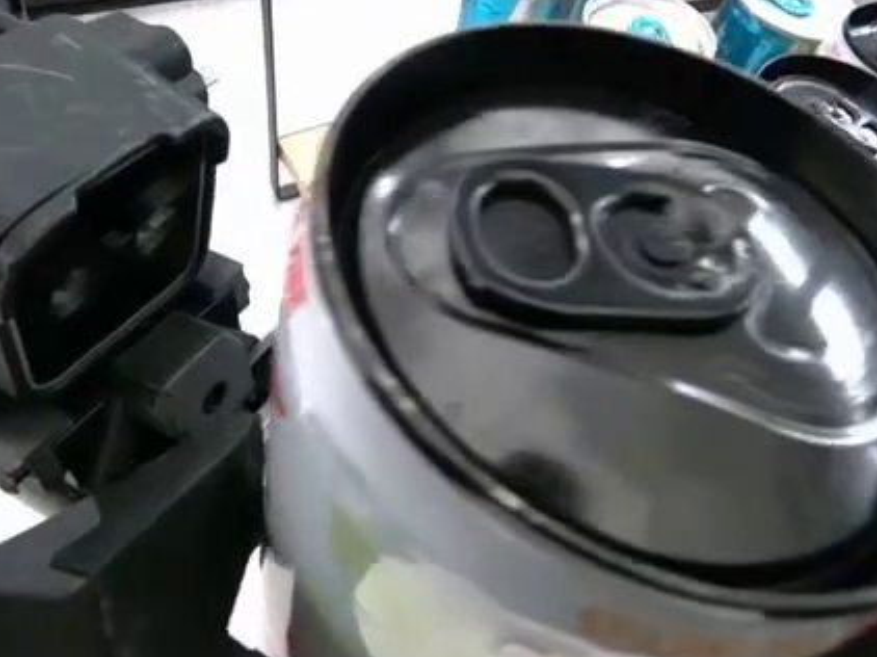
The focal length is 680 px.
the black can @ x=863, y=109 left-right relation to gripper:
right
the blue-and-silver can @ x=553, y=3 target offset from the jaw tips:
0.055 meters right, 0.089 meters up, 0.218 meters forward
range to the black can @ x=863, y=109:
0.211 meters
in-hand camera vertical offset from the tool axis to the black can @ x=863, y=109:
0.050 meters up
